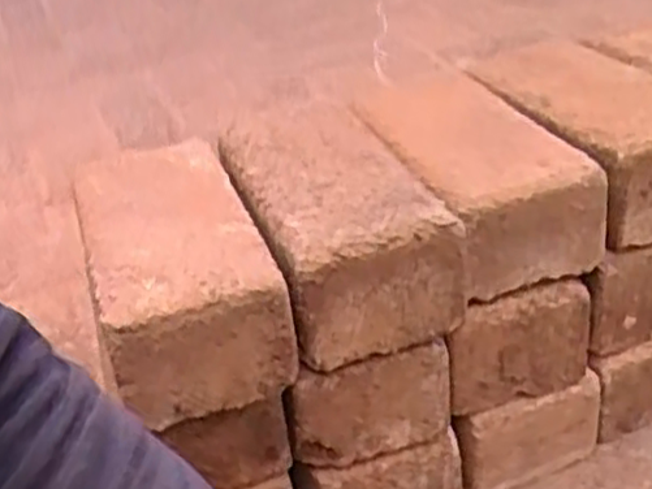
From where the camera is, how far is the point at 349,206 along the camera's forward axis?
53.2cm

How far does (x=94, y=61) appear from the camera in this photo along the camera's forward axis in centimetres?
159.0

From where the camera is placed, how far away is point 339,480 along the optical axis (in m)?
0.582

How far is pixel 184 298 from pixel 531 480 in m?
0.319

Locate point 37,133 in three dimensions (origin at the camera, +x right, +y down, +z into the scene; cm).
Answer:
(-43.3, -16.7, 133.0)

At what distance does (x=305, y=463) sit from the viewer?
1.899 ft

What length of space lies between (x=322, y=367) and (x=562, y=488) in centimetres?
23.3

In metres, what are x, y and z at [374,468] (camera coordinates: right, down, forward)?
(0.031, 0.146, 0.587)

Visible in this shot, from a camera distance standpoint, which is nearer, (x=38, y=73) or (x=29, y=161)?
(x=29, y=161)

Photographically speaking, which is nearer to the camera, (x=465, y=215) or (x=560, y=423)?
(x=465, y=215)

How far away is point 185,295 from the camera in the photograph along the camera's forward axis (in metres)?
0.473

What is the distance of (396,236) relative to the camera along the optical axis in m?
0.510

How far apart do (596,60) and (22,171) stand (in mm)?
839

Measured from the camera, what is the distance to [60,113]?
1.382 metres

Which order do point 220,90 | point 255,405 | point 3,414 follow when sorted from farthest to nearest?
point 220,90, point 255,405, point 3,414

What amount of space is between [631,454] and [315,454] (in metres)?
0.253

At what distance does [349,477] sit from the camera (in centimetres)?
58.4

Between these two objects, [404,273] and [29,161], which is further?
[29,161]

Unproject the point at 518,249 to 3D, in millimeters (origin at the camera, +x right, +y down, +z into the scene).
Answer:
(117, 3, 553)

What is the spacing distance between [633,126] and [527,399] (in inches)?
7.57

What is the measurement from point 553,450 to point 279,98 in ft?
2.576

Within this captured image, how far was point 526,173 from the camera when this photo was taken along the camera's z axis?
542 mm

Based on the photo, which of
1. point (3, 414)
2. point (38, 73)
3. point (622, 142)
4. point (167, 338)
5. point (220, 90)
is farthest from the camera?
point (38, 73)
